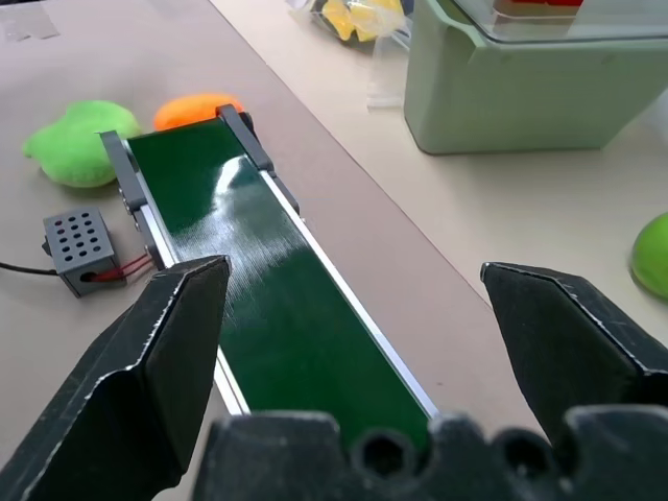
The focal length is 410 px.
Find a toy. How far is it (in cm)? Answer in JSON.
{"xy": [68, 150], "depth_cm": 32.4}
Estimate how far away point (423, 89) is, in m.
0.389
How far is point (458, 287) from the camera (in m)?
0.336
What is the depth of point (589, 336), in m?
0.065
